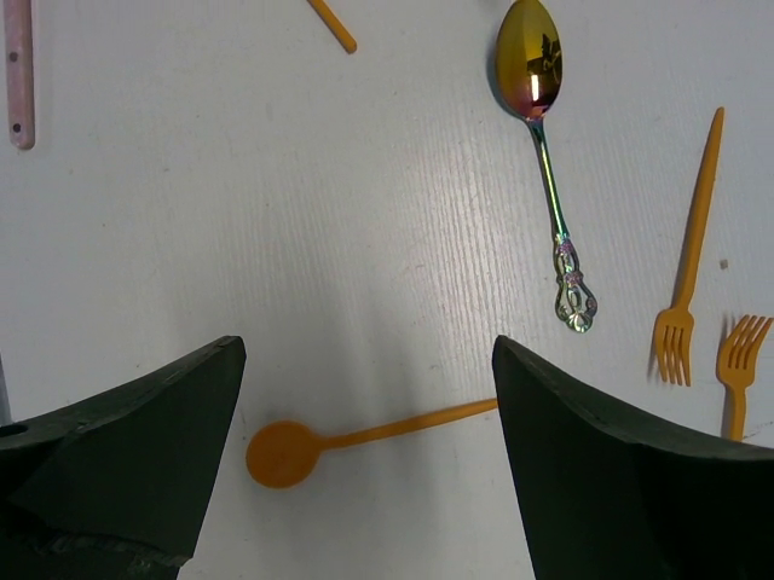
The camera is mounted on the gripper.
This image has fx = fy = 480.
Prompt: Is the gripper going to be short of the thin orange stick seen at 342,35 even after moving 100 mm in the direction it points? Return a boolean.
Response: True

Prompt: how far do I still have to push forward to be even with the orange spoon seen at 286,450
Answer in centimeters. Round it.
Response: 3 cm

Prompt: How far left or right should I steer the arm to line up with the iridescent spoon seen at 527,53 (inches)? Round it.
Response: 4 in right

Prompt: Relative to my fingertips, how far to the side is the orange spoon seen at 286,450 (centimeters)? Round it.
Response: 6 cm left

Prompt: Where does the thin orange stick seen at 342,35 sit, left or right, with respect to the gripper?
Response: Left

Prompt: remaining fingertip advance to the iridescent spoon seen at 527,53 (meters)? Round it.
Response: 0.21 m

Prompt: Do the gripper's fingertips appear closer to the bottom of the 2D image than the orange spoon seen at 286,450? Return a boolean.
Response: False

